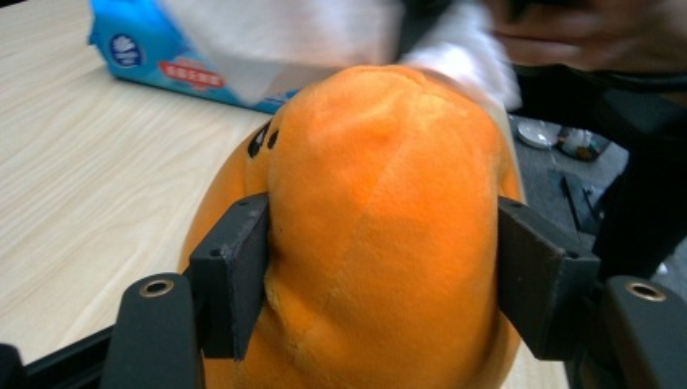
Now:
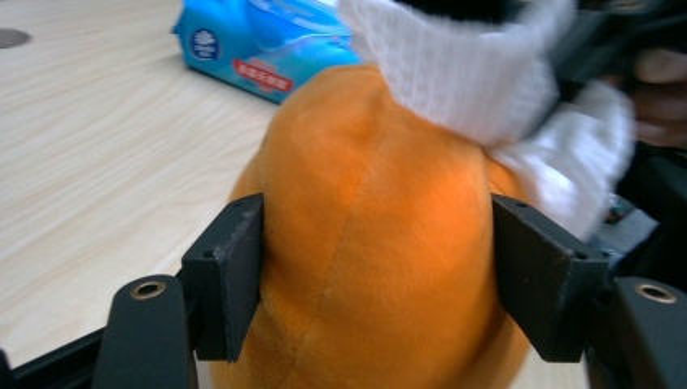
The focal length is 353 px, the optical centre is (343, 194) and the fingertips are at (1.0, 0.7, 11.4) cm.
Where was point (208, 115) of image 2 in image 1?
[143, 126]
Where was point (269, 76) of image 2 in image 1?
[200, 74]
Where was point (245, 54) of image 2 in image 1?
[169, 54]
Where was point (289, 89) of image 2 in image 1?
[223, 85]
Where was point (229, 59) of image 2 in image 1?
[154, 62]
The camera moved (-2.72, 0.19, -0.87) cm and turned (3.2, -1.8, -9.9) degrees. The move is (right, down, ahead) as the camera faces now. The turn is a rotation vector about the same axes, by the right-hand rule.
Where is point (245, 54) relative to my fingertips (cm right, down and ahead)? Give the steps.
Same point in image 1: (169, 54)
Lens distortion: small
Corrected for the turn = (169, 54) rotated by (-3.2, 1.8, 9.9) degrees = (210, 52)
Disparity in x = 210 − 245 = -35 px
Pixels from centre = 210 − 343 = -133 px
Depth = (focal length × move right − pixels from centre × move ahead) ÷ disparity = (353 × (-2.72) − (-133) × (-0.87)) ÷ (-35) = (-960.16 − 115.71) ÷ (-35) = -1075.87 ÷ (-35) = 30.7 cm
Right of the camera = (x − centre x) × depth ÷ focal length = (245 − 343) × 30.7 ÷ 353 = -8.5 cm
Down from the camera = (y − centre y) × depth ÷ focal length = (54 − 194) × 30.7 ÷ 353 = -12.2 cm
From the fingertips = (right, down, depth) − fingertips = (-8.5, -12.2, 30.7) − (1.0, 0.7, 11.4) = (-9.5, -12.9, 19.3) cm
Between the fingers? no
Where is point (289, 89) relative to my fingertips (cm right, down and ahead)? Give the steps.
Same point in image 1: (223, 85)
Lens distortion: small
Corrected for the turn = (223, 85) rotated by (-3.2, 1.8, 9.9) degrees = (255, 90)
Disparity in x = 255 − 289 = -34 px
Pixels from centre = 255 − 343 = -88 px
Depth = (focal length × move right − pixels from centre × move ahead) ÷ disparity = (353 × (-2.72) − (-88) × (-0.87)) ÷ (-34) = (-960.16 − 76.56) ÷ (-34) = -1036.72 ÷ (-34) = 30.5 cm
Right of the camera = (x − centre x) × depth ÷ focal length = (289 − 343) × 30.5 ÷ 353 = -4.7 cm
Down from the camera = (y − centre y) × depth ÷ focal length = (89 − 194) × 30.5 ÷ 353 = -9.1 cm
From the fingertips = (right, down, depth) − fingertips = (-4.7, -9.1, 30.5) − (1.0, 0.7, 11.4) = (-5.7, -9.8, 19.1) cm
Between the fingers? no
